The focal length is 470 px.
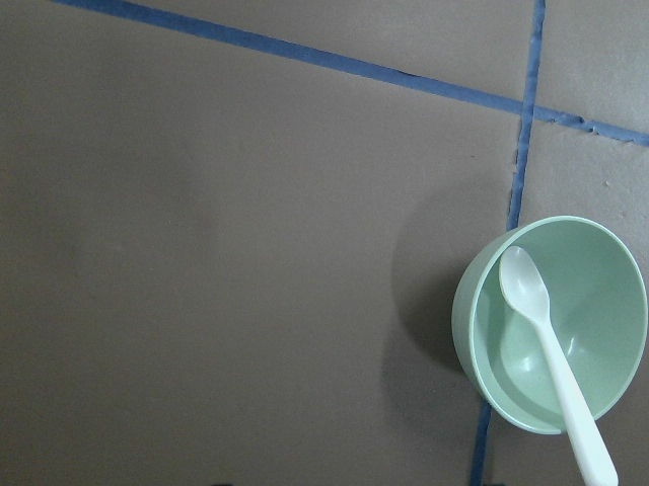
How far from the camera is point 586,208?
35.8cm

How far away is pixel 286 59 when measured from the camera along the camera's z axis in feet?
0.965

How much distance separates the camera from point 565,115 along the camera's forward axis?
35.0cm

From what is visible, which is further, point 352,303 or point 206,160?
point 352,303

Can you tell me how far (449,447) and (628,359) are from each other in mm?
133

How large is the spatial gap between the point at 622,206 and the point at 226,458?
0.343m

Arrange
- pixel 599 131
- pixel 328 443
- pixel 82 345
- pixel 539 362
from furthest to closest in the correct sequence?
pixel 599 131
pixel 539 362
pixel 328 443
pixel 82 345

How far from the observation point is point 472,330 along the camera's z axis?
0.274 m

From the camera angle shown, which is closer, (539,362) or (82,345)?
(82,345)

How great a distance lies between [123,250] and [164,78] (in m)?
0.104

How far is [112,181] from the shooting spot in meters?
0.270

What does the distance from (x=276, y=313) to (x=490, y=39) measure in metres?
0.241

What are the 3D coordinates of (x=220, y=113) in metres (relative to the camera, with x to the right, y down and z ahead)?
(-0.063, -0.079, 0.285)

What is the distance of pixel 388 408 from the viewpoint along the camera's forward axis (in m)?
0.319

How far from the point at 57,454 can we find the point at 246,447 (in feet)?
0.352

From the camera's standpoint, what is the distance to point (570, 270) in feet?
1.078

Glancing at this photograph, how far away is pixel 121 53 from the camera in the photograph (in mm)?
269

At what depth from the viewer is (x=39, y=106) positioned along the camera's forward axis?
0.259m

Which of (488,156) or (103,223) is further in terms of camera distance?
(488,156)

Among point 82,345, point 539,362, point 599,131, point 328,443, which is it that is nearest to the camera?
point 82,345

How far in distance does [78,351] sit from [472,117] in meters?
0.292

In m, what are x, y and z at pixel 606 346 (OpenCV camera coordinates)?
(0.194, 0.070, 0.323)

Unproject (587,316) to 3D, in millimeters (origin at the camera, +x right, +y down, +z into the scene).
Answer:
(186, 51, 333)
